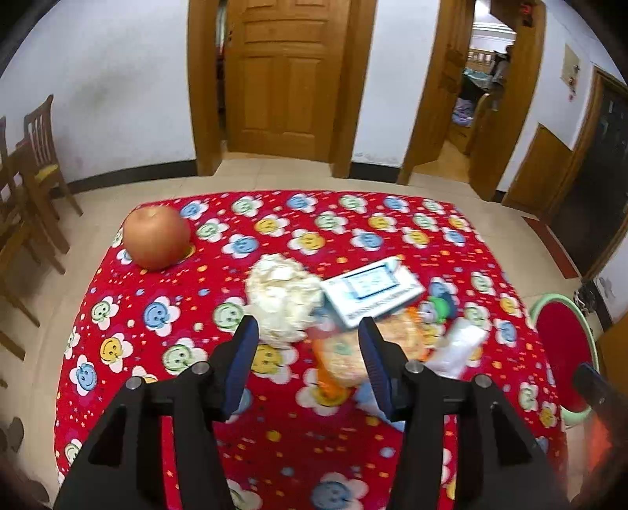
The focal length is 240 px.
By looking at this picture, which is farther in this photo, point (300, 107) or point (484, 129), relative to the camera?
point (484, 129)

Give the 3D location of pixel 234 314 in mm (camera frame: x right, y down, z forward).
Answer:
(-67, 48, 200)

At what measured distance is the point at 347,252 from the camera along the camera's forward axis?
264mm

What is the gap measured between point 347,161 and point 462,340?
56.31 inches

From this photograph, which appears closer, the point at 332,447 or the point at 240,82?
the point at 332,447

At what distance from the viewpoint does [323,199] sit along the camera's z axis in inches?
12.85

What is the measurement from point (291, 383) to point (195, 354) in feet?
0.264

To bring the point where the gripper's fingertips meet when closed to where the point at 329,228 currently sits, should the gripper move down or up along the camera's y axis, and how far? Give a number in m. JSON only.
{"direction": "up", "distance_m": 0.072}

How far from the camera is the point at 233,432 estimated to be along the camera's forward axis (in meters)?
0.133

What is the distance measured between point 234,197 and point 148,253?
0.151 meters

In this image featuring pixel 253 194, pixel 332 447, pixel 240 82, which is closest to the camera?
pixel 332 447

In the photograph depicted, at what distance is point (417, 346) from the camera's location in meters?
0.176

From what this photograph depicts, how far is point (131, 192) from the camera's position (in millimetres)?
1264

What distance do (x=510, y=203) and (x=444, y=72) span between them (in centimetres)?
131.1

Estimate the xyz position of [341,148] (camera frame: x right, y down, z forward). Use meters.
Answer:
(0.185, -0.674, 1.354)

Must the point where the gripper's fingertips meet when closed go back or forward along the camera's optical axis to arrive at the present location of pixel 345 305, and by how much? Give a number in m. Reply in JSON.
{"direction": "forward", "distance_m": 0.062}

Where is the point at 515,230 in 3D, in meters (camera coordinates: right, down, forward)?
(1.632, -0.234, 1.410)

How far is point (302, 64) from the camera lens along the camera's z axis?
3.692ft

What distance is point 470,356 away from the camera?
0.166 meters

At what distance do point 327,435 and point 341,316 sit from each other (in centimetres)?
9.5

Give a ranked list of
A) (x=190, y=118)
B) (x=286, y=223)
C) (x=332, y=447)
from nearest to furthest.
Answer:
(x=332, y=447) → (x=286, y=223) → (x=190, y=118)

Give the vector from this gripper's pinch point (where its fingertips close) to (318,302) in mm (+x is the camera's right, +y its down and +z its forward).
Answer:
(6, -1, 60)

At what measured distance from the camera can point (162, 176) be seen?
53.45 inches

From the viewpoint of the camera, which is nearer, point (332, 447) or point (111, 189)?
point (332, 447)

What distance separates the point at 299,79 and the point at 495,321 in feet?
5.207

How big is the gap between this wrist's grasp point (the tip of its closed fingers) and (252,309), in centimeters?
5.8

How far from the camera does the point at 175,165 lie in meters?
1.319
